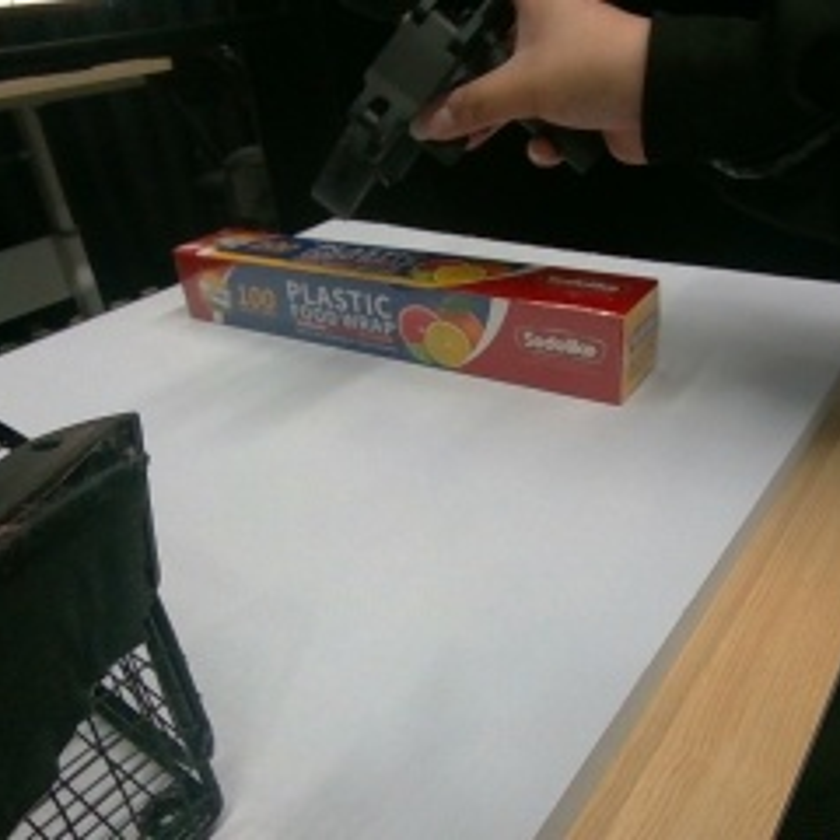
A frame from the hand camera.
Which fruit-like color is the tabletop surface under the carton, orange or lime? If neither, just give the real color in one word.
White
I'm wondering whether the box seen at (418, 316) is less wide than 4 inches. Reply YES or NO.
YES
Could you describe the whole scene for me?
A long, printed carton of plastic food wrap lies on a white tabletop with a wooden edge. Above it, a hand in a dark sleeve holds a black device, and a dark gripper finger with a mesh-like section shows at the lower left. The background is mostly dark, with part of another table or stand at the left.
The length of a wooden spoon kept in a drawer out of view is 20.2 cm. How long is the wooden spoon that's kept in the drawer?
The wooden spoon is 20.2 cm long.
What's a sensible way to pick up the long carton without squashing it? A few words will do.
Grip gently across its narrow width.
